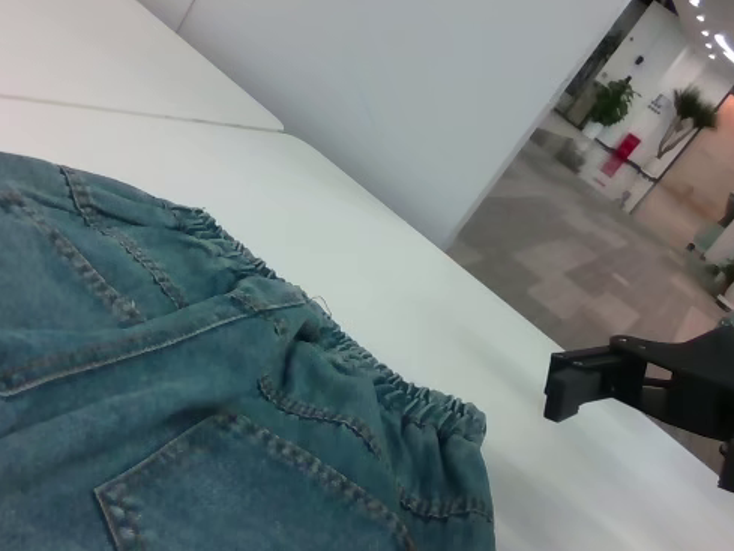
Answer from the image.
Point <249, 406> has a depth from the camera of 426 millimeters.
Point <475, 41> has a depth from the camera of 892 millimeters.
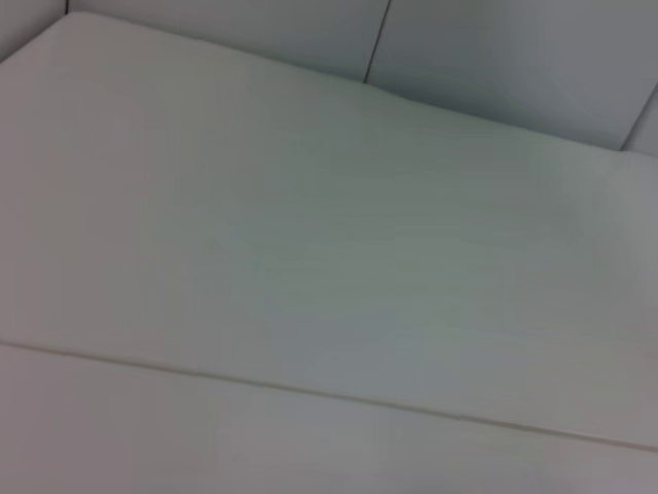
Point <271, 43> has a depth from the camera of 803 millimeters.
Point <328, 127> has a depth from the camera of 677 millimeters.
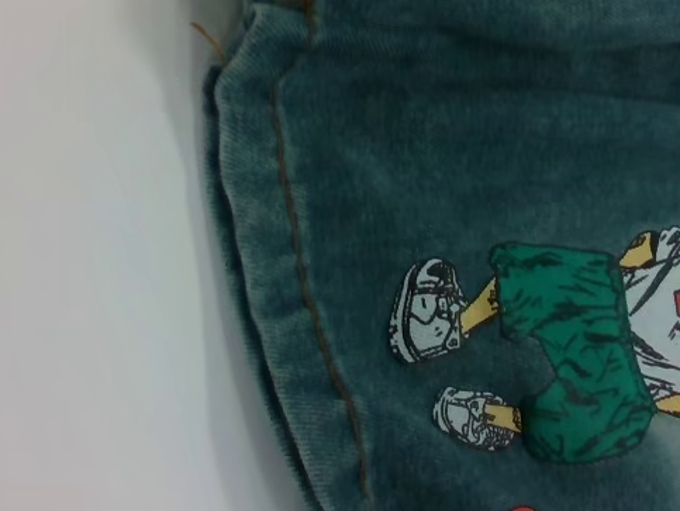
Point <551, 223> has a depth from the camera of 239 millimeters.
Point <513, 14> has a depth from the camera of 217 millimeters.
